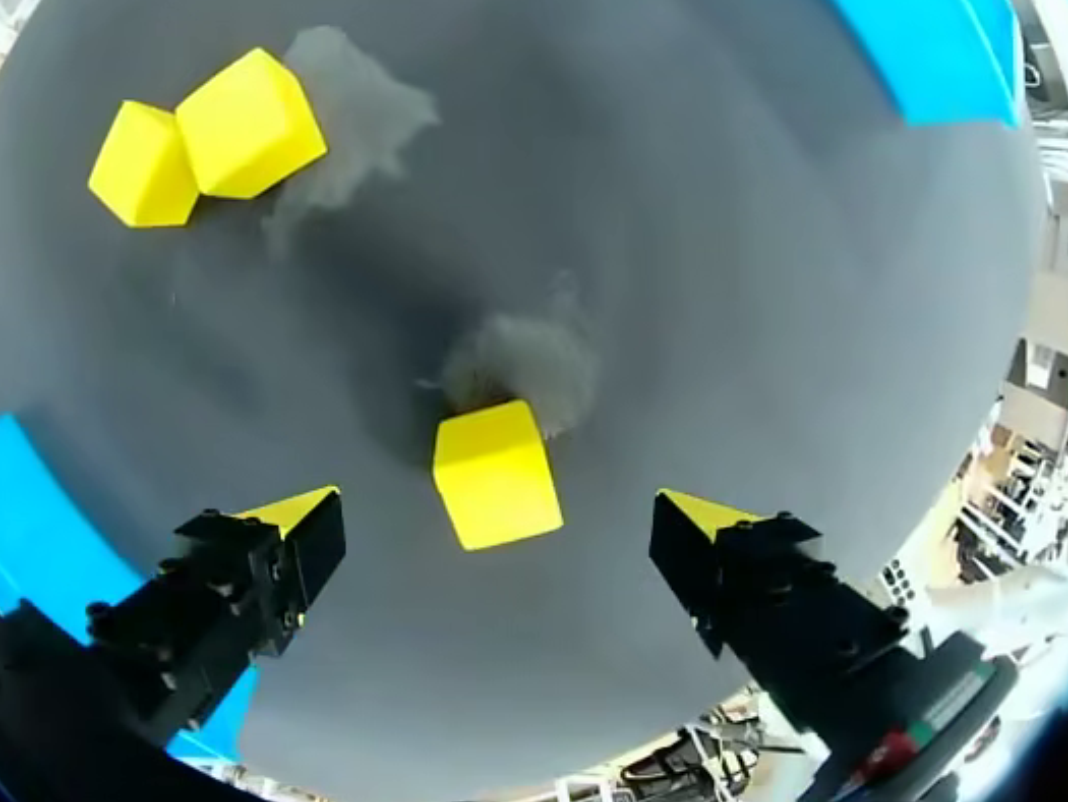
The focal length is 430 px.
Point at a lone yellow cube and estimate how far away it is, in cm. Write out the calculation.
Pixel: (497, 475)
Edges: (437, 490), (548, 462)
Size in pixels = sqrt((548 - 437)^2 + (490 - 462)^2) = 114 px
Physical size: about 3.0 cm
Distance = focal length * physical size / size in pixels = 430 * 3.0 / 114 = 11.3 cm
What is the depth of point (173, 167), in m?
0.09
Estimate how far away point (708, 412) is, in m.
0.14
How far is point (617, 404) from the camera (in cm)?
13.8
